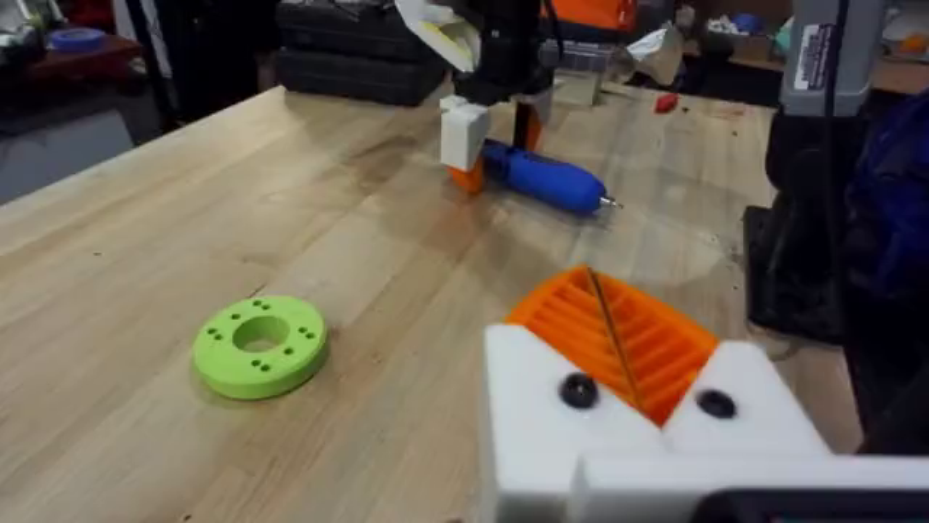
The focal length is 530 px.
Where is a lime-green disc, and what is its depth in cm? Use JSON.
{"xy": [259, 343], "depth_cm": 38.8}
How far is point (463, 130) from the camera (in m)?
0.514
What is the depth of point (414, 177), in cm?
61.8
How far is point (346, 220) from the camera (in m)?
0.534
